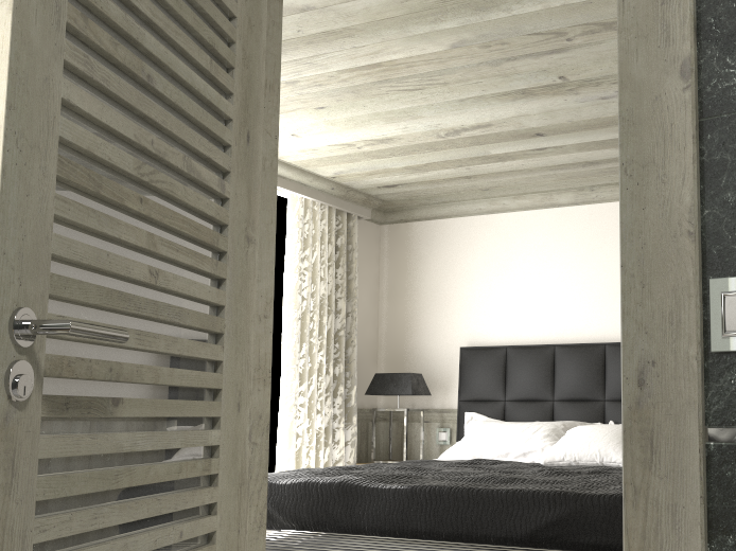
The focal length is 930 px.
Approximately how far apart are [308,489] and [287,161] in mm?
2688

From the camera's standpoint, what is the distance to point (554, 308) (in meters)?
6.94

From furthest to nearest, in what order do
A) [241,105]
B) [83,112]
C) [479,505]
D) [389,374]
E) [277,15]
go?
[389,374] > [479,505] > [277,15] > [241,105] > [83,112]

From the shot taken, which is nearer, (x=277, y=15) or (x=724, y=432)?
(x=724, y=432)

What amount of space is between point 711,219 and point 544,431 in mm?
4846

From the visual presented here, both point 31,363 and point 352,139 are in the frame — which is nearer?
point 31,363

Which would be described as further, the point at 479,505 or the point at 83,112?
the point at 479,505

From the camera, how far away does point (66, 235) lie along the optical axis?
5.46 ft

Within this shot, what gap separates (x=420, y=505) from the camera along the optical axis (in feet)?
13.4

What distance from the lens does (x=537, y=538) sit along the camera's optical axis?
12.3 feet

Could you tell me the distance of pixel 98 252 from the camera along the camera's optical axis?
172 cm

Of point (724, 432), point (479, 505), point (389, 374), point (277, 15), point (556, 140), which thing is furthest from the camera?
point (389, 374)

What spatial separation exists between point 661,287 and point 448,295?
19.3 feet

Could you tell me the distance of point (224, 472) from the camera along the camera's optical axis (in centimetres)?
225

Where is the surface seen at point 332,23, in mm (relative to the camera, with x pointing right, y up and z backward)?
(-145, 1099, -4139)

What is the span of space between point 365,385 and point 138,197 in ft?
19.1

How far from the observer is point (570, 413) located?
6.59m

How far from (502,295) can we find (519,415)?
38.6 inches

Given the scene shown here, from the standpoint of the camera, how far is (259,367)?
2.50 meters

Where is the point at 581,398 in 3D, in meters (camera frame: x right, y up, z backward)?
(1.55, -0.90, -6.58)

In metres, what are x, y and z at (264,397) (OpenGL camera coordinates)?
(-0.27, -0.33, -2.50)

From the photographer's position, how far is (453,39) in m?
4.23

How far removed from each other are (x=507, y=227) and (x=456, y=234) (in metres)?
0.46
